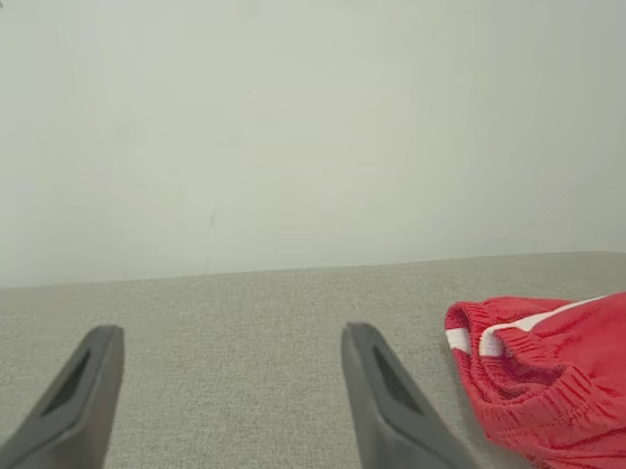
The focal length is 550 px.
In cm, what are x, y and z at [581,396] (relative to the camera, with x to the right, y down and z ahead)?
(11.0, 6.7, 23.4)

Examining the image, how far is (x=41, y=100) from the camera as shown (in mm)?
556

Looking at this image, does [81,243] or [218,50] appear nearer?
[218,50]

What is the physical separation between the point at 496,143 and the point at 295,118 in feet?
0.69

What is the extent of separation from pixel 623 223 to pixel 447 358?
40.0cm

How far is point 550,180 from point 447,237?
11.8 cm

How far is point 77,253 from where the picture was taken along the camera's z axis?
0.62m

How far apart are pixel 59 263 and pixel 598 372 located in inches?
22.20

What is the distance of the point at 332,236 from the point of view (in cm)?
63.1

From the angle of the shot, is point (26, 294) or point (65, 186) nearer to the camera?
point (26, 294)

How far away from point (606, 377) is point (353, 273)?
0.23 m

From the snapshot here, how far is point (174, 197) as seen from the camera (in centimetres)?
60.4

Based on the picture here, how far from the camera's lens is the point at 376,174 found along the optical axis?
23.81 inches

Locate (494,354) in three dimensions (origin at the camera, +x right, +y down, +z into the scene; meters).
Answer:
(0.096, 0.064, 0.302)

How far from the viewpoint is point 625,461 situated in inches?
9.42

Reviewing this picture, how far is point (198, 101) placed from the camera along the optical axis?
1.857 feet

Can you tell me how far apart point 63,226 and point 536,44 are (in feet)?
1.74

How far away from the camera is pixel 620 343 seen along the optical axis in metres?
0.30

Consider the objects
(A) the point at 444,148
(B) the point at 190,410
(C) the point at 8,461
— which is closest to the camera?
(C) the point at 8,461

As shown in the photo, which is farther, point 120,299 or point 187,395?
point 120,299

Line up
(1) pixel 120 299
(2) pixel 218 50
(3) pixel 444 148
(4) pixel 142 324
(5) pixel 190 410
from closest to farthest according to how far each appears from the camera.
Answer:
(5) pixel 190 410
(4) pixel 142 324
(1) pixel 120 299
(2) pixel 218 50
(3) pixel 444 148

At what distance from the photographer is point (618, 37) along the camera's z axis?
565 millimetres

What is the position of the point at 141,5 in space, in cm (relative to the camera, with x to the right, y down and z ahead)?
(-16.4, -22.0, 52.8)
